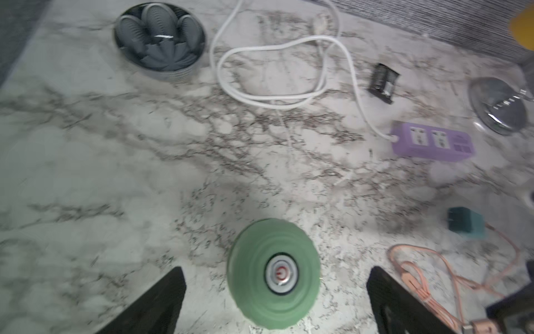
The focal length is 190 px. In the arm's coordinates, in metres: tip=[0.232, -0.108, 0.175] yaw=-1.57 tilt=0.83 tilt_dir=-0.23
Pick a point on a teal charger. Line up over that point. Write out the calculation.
Teal charger: pixel (465, 224)
Where the gripper would land: (258, 264)
Error right in the picture ≈ 0.361 m
Error up in the picture ≈ 0.035 m
Picture right, in the arm's axes = (cos(yaw), sin(yaw)) = (cos(-1.57), sin(-1.57)) = (0.001, -1.000)
Picture up, in the arm's axes = (-sin(yaw), cos(yaw)) = (1.000, 0.001)
Move = error right × picture right + error up × picture up = 0.361 × (0.001, -1.000) + 0.035 × (1.000, 0.001) = (0.035, -0.361) m
New position = tip + move = (0.232, -0.108) + (0.035, -0.361) = (0.267, -0.469) m
Distance to move = √(0.035² + (-0.361)²) = 0.363 m
Already lined up (within 0.02 m)? 0.363 ≥ 0.02, so no
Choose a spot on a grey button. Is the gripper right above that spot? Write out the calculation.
Grey button: pixel (280, 275)
Where the gripper would land: (258, 264)
Error right in the picture ≈ 0.017 m
Error up in the picture ≈ -0.008 m
Picture right, in the arm's axes = (cos(yaw), sin(yaw)) = (cos(-1.57), sin(-1.57)) = (0.001, -1.000)
Picture up, in the arm's axes = (-sin(yaw), cos(yaw)) = (1.000, 0.001)
Move = error right × picture right + error up × picture up = 0.017 × (0.001, -1.000) + (-0.008) × (1.000, 0.001) = (-0.008, -0.017) m
New position = tip + move = (0.232, -0.108) + (-0.008, -0.017) = (0.224, -0.125) m
Distance to move = √((-0.008)² + (-0.017)²) = 0.019 m
Lined up (within 0.02 m)? 0.019 < 0.02, so yes
